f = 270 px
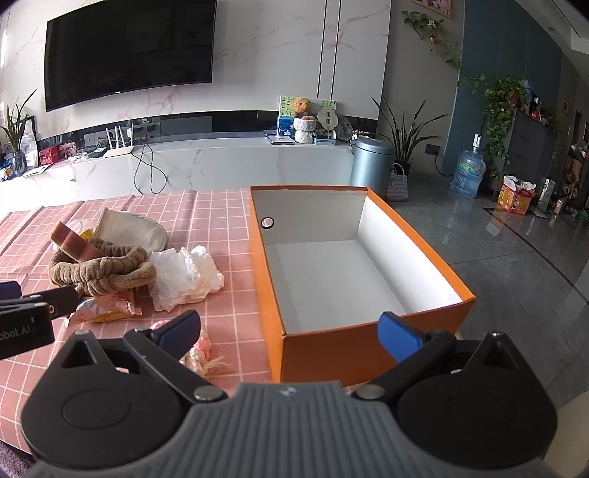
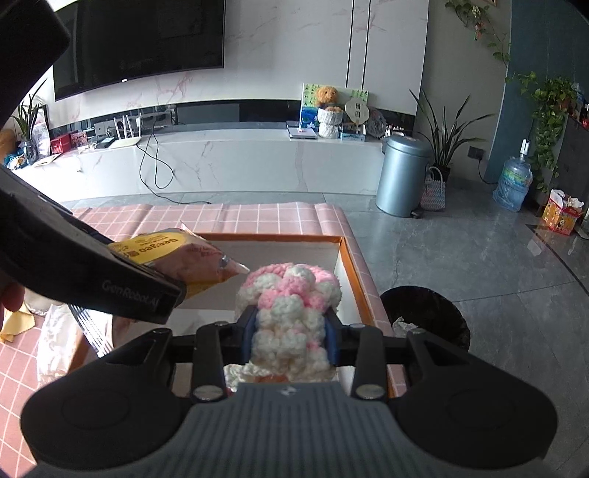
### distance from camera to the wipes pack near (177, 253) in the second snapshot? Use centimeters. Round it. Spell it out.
Seventeen centimetres

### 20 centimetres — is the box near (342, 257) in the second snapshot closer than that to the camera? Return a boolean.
False

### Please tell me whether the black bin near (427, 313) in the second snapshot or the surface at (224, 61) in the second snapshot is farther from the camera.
The surface at (224, 61) in the second snapshot

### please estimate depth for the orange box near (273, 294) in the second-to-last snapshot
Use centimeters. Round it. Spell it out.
Twenty-three centimetres

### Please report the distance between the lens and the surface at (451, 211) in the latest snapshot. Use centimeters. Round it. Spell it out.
One hundred forty-seven centimetres

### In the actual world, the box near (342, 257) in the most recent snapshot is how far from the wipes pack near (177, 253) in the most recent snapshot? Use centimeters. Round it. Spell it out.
Fifteen centimetres

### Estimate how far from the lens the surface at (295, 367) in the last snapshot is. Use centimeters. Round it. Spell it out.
Eleven centimetres

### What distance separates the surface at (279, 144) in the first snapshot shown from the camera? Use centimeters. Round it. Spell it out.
One hundred sixty centimetres

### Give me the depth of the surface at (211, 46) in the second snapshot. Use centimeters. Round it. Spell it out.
One hundred eleven centimetres

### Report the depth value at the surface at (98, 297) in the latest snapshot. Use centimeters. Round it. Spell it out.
Eight centimetres

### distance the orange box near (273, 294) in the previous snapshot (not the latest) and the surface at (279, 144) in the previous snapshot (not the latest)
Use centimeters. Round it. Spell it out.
One hundred fifty-two centimetres

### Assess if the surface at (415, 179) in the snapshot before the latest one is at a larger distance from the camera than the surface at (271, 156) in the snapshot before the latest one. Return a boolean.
True

